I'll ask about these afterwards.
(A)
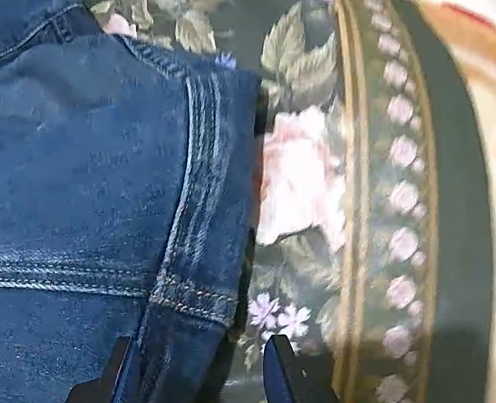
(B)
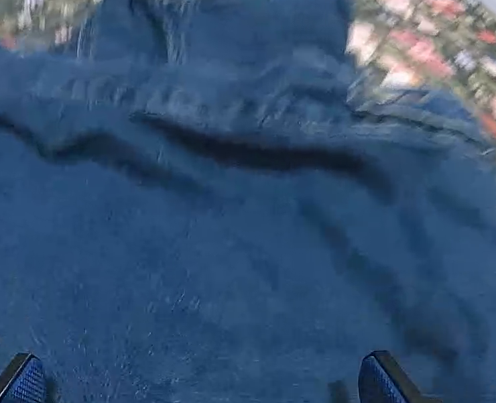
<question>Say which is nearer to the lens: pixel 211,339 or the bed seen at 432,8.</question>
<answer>pixel 211,339</answer>
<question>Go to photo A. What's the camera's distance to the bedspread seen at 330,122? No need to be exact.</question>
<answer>172mm</answer>
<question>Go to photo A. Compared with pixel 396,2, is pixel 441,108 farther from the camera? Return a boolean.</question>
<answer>false</answer>
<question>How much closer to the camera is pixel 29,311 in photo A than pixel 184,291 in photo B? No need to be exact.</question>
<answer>37mm</answer>
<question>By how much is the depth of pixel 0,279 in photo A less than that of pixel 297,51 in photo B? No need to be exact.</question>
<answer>92mm</answer>
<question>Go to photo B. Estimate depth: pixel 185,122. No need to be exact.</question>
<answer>197mm</answer>
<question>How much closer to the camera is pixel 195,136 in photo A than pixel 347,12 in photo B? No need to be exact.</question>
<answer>58mm</answer>
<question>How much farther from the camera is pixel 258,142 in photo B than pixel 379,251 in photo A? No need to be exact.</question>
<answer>37mm</answer>
